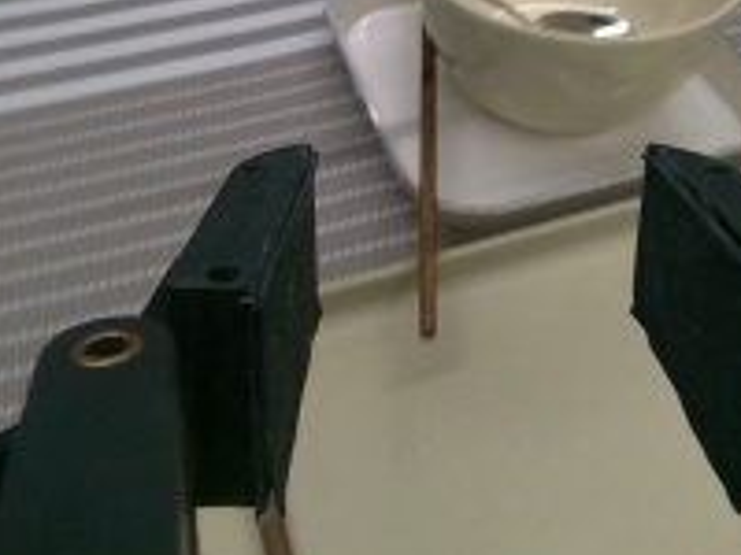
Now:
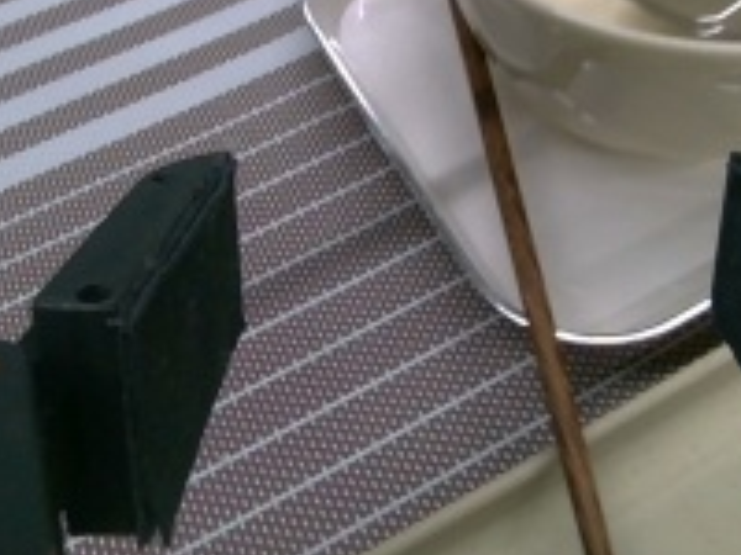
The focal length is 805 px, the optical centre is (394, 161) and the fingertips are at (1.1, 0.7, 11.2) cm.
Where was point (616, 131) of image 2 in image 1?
[516, 106]
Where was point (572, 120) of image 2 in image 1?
[486, 96]
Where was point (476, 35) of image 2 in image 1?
[427, 33]
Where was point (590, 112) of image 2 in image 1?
[500, 90]
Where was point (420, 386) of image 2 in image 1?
[347, 235]
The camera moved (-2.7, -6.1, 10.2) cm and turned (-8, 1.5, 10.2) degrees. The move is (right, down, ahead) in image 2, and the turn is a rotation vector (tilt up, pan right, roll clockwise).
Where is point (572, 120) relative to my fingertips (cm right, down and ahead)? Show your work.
In image 1: (486, 96)
Lens distortion: small
Corrected for the turn = (486, 96) rotated by (8, -1.5, -10.2) degrees = (443, -32)
Disparity in y = -32 - 120 = -152 px
Pixels from centre = -32 - 161 = -193 px
Depth = (focal length * move down - pixels from centre * move ahead) / disparity = (805 * (-6.1) - (-193) * 10.2) / (-152) = (-4910.5 - (-1968.6)) / (-152) = -2941.9 / (-152) = 19.4 cm
Right of the camera = (x - centre x) * depth / focal length = (572 - 394) * 19.4 / 805 = 4.3 cm
Down from the camera = (y - centre y) * depth / focal length = (120 - 161) * 19.4 / 805 = -1.0 cm
Offset = (right, down, depth) - fingertips = (4.3, -1.0, 19.4) - (1.1, 0.7, 11.2) = (3.2, -1.7, 8.2) cm
Between the fingers? no
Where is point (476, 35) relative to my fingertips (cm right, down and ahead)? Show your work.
In image 1: (427, 33)
Lens distortion: small
Corrected for the turn = (427, 33) rotated by (8, -1.5, -10.2) degrees = (373, -87)
Disparity in y = -87 - 35 = -122 px
Pixels from centre = -87 - 161 = -248 px
Depth = (focal length * move down - pixels from centre * move ahead) / disparity = (805 * (-6.1) - (-248) * 10.2) / (-122) = (-4910.5 - (-2529.6)) / (-122) = -2380.9 / (-122) = 19.5 cm
Right of the camera = (x - centre x) * depth / focal length = (476 - 394) * 19.5 / 805 = 2.0 cm
Down from the camera = (y - centre y) * depth / focal length = (35 - 161) * 19.5 / 805 = -3.1 cm
Offset = (right, down, depth) - fingertips = (2.0, -3.1, 19.5) - (1.1, 0.7, 11.2) = (0.9, -3.8, 8.3) cm
Between the fingers? no
